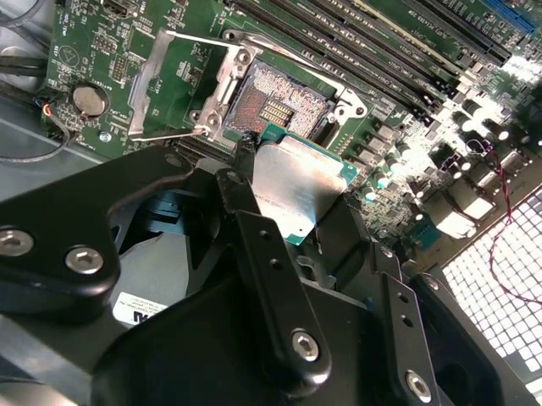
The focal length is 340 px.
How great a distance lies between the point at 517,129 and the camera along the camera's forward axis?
22.2cm

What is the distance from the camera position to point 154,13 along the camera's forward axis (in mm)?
192

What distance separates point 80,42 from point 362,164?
0.198 metres

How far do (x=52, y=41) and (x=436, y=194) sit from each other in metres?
0.281

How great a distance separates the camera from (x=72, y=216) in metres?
0.071

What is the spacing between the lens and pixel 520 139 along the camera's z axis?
8.67 inches

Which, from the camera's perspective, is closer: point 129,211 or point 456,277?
point 129,211

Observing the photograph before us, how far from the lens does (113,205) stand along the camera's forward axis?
0.079 m

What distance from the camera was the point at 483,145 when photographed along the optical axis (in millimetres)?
221

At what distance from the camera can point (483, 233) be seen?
0.234 meters

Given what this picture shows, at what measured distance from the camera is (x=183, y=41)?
0.657 ft

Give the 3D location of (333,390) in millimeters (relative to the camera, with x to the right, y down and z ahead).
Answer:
(13, 38, 67)

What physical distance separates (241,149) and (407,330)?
9.4cm

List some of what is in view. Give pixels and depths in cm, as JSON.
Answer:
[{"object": "cover", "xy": [174, 85], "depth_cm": 21.5}, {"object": "cpu", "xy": [301, 190], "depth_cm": 15.2}]

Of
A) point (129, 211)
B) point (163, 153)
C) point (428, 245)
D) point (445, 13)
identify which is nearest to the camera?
point (129, 211)

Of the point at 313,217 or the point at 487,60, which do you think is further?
the point at 487,60

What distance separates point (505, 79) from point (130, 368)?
9.87 inches

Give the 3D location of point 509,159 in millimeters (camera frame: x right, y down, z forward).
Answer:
(161, -28, 224)
